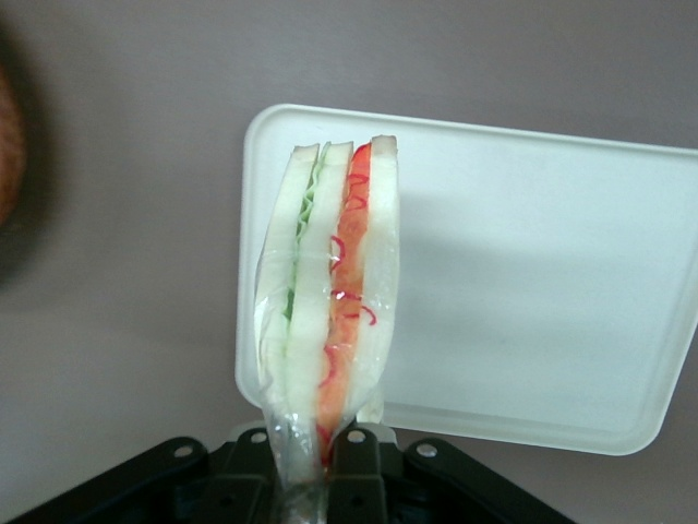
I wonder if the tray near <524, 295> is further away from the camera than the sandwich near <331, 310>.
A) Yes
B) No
A

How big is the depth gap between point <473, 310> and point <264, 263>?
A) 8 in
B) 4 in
A

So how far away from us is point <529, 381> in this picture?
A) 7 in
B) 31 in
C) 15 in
C

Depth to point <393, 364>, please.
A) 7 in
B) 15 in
B

